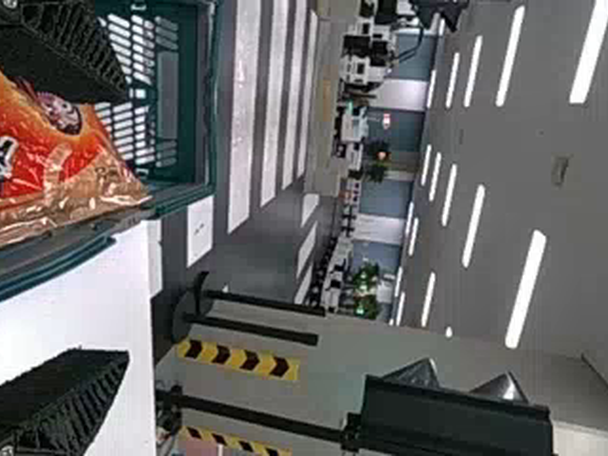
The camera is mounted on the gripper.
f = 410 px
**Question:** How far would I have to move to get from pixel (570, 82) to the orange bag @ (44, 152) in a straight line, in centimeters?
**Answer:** Best guess: 456.1 centimeters.

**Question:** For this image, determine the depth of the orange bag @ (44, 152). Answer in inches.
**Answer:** Approximately 9.9 inches.

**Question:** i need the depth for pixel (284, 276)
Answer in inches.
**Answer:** I'd estimate 239.3 inches.

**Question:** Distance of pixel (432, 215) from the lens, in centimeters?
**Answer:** About 1012.8 centimeters from the camera.

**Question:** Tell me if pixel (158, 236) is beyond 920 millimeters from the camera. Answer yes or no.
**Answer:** Yes.

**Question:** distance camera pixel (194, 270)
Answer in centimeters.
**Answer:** Roughly 274.3 centimeters.

